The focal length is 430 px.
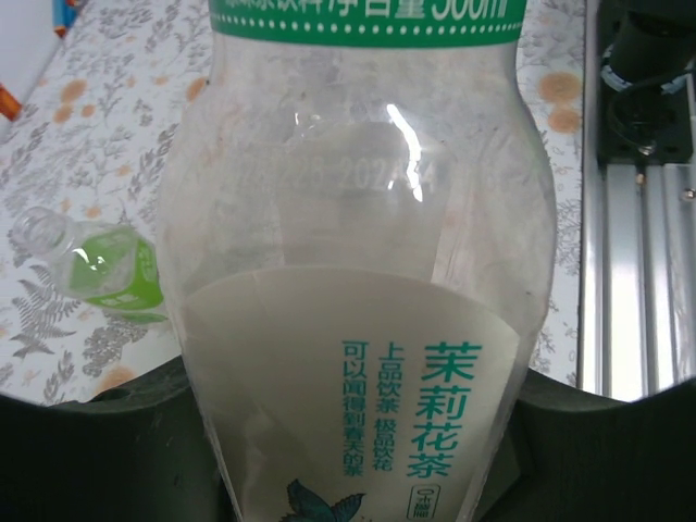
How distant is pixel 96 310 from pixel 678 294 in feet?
1.687

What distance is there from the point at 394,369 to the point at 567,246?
1.118 feet

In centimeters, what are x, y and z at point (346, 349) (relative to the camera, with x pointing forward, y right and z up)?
(6.0, 0.0, -1.2)

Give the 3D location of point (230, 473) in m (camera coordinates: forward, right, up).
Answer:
(0.083, -0.022, -0.042)

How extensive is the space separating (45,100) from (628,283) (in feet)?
2.381

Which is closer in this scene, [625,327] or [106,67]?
[625,327]

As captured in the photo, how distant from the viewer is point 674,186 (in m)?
0.351

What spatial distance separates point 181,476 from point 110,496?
0.019 meters

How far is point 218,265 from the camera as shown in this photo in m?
0.062

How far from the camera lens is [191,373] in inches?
2.89

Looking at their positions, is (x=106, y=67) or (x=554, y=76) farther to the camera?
(x=106, y=67)

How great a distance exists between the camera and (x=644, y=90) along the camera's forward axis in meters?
0.374

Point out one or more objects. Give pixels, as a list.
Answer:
- clear bottle (348, 250)

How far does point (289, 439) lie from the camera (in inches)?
2.75

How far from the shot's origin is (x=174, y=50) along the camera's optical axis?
0.565 metres

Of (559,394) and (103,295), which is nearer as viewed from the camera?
(559,394)

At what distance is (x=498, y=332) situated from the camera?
0.062m

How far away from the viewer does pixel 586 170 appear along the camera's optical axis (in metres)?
0.373
